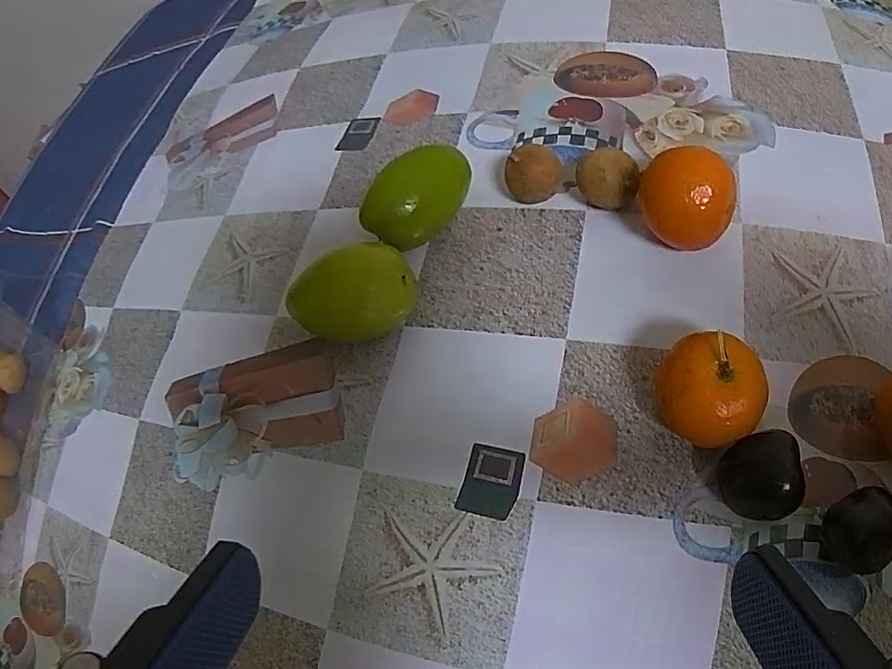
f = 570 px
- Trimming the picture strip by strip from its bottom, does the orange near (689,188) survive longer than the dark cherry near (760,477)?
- yes
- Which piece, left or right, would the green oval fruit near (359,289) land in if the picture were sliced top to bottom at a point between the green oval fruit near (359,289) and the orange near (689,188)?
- left
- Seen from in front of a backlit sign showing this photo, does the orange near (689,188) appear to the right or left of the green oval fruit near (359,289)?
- right
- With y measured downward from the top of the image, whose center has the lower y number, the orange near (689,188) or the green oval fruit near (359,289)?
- the orange
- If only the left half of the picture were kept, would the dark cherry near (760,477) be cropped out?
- yes
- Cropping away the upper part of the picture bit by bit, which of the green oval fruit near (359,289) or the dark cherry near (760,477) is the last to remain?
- the dark cherry
